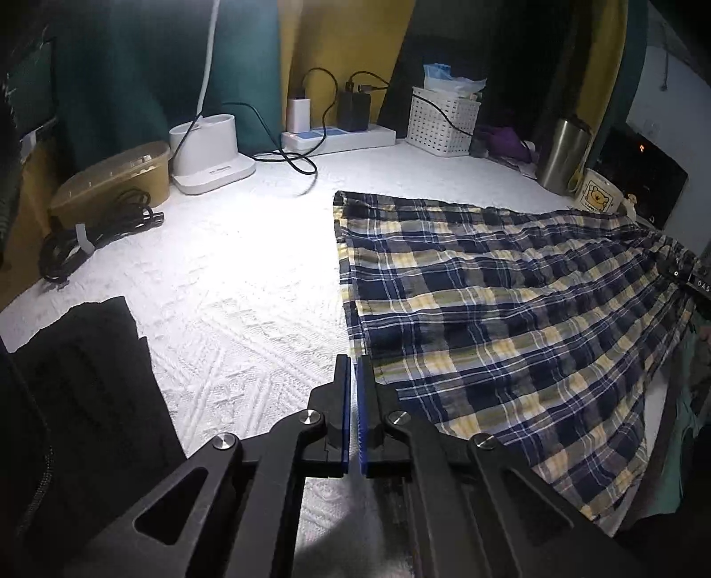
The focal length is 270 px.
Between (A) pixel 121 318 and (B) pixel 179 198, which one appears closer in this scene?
(A) pixel 121 318

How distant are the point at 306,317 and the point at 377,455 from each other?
11.0 centimetres

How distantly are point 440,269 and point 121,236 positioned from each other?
0.976ft

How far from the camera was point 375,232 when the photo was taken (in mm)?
216

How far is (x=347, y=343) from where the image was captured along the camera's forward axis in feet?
0.52

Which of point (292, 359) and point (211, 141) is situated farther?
point (211, 141)

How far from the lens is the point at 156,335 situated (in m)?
0.14

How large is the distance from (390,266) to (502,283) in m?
0.09

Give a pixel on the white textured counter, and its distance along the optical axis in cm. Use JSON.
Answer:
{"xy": [231, 285], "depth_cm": 17.6}

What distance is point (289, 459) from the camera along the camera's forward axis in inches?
2.36

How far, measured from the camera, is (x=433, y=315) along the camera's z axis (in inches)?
6.26

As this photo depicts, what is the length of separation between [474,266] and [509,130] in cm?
44.2

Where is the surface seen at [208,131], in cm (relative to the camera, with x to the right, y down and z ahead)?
(-17.4, -19.5, 25.2)

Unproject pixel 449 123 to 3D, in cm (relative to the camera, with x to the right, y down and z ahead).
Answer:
(15.6, -27.4, 35.9)

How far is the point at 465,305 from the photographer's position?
0.547 feet

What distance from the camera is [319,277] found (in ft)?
0.62

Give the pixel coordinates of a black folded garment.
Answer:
(85, 383)

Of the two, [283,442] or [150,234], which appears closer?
[283,442]

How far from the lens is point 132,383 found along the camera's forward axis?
105 mm
